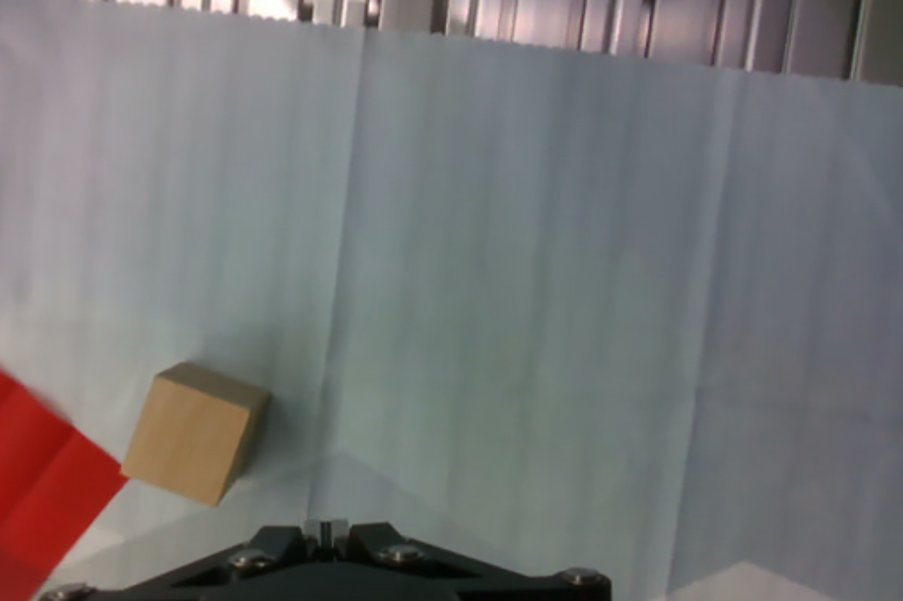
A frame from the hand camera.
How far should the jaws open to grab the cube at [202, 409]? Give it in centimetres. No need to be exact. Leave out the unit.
6

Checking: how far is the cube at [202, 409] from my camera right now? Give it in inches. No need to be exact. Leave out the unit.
18

